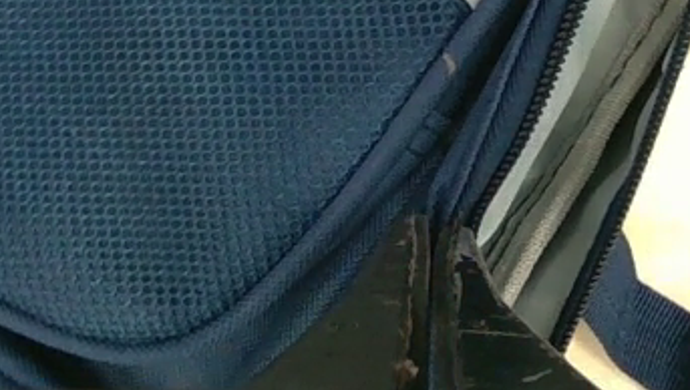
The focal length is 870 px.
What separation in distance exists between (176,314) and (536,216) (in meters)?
0.067

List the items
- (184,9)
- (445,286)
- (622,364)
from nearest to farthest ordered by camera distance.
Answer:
(445,286) → (184,9) → (622,364)

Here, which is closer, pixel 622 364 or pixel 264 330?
pixel 264 330

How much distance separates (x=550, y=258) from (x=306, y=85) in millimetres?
60

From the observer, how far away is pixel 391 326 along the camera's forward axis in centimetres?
9.8

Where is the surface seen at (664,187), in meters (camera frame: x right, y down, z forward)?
(0.086, -0.002, 0.226)

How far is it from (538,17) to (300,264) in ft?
0.186

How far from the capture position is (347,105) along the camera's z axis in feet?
0.478

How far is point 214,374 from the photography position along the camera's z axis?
15.4 cm

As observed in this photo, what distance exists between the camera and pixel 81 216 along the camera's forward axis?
5.97 inches

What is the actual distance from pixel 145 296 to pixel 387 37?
59 millimetres

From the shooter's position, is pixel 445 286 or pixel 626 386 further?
pixel 626 386

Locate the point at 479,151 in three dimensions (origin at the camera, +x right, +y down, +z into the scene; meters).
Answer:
(0.022, -0.007, 0.141)

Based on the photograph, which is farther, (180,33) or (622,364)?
(622,364)

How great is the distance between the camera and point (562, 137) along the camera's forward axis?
156 millimetres

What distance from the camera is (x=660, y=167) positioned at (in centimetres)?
22.6

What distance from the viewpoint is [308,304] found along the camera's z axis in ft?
0.496

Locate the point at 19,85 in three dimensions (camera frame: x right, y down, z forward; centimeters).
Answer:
(-5.5, -1.9, 15.2)

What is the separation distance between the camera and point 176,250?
150mm

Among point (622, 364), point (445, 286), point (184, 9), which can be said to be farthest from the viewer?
point (622, 364)

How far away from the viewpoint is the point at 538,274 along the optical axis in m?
0.168

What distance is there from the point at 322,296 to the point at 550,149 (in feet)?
0.158

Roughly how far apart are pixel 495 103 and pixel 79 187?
2.81 inches
